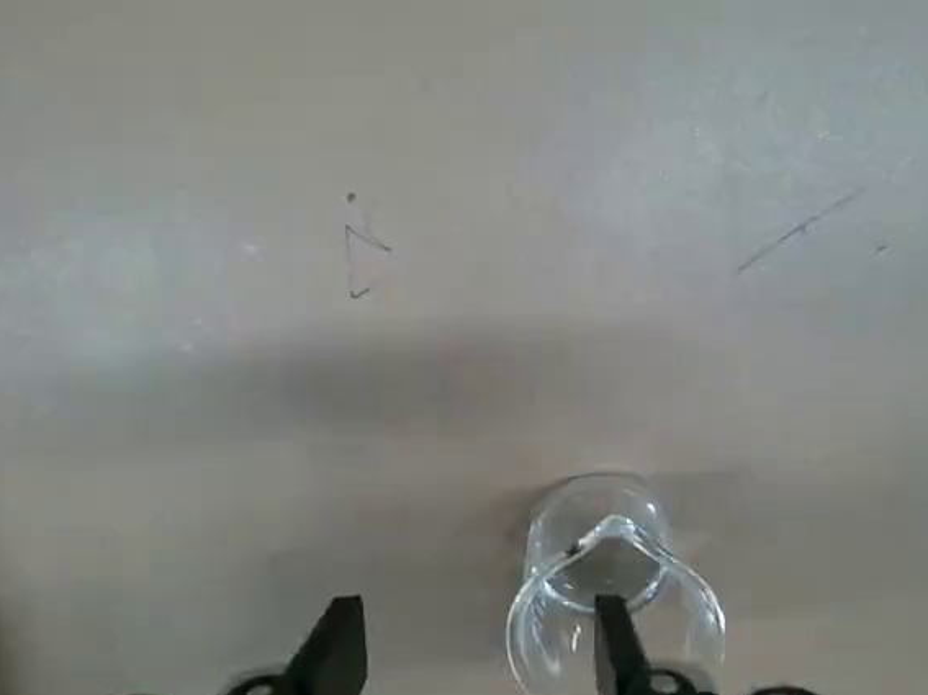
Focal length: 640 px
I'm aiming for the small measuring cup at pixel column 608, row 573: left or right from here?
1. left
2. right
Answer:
2
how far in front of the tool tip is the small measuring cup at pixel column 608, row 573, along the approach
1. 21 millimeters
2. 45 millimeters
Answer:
2
